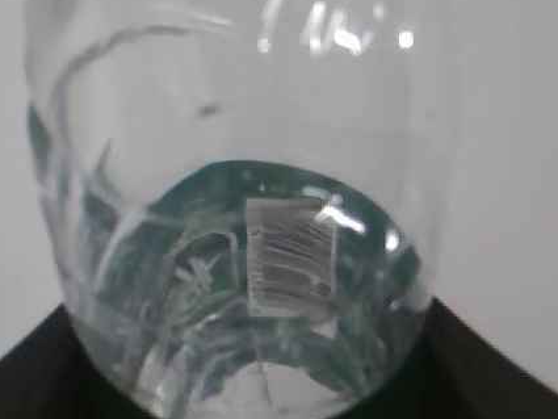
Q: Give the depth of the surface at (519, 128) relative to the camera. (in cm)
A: About 33.1 cm.
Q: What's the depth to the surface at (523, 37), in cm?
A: About 32.9 cm.
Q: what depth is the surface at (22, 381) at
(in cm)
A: About 8.2 cm.
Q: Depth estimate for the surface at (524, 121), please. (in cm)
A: About 33.0 cm.
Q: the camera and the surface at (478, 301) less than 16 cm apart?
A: No.
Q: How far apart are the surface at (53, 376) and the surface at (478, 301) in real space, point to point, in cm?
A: About 28.4 cm.
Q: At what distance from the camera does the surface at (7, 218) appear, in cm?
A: About 32.3 cm.
